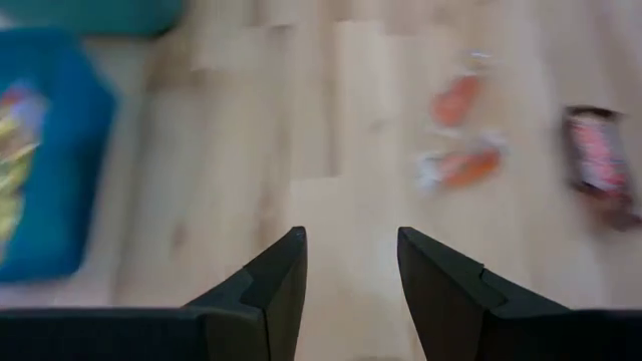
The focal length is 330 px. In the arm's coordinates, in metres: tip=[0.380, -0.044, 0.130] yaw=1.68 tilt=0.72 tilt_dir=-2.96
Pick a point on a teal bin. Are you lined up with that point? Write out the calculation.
Teal bin: at (143, 18)
Going straight down, the gripper lands at: (350, 276)
Error right in the image ≈ -0.175 m
Error up in the image ≈ 0.216 m
Image right, in the arm's axes = (cos(yaw), sin(yaw)) = (cos(1.68), sin(1.68)) = (-0.109, 0.994)
Image up, in the arm's axes = (-sin(yaw), cos(yaw)) = (-0.994, -0.109)
Move = error right × image right + error up × image up = -0.175 × (-0.109, 0.994) + 0.216 × (-0.994, -0.109) = (-0.196, -0.197) m
New position = tip + move = (0.380, -0.044) + (-0.196, -0.197) = (0.184, -0.241) m
Length of the move = √((-0.196)² + (-0.197)²) = 0.278 m
Lined up (within 0.02 m)? 0.278 ≥ 0.02, so no
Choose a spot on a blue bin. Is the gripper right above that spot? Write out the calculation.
Blue bin: at (43, 58)
Going straight down, the gripper lands at: (350, 276)
Error right in the image ≈ -0.241 m
Error up in the image ≈ 0.164 m
Image right, in the arm's axes = (cos(yaw), sin(yaw)) = (cos(1.68), sin(1.68)) = (-0.109, 0.994)
Image up, in the arm's axes = (-sin(yaw), cos(yaw)) = (-0.994, -0.109)
Move = error right × image right + error up × image up = -0.241 × (-0.109, 0.994) + 0.164 × (-0.994, -0.109) = (-0.137, -0.257) m
New position = tip + move = (0.380, -0.044) + (-0.137, -0.257) = (0.243, -0.301) m
Length of the move = √((-0.137)² + (-0.257)²) = 0.291 m
Lined up (within 0.02 m)? 0.291 ≥ 0.02, so no
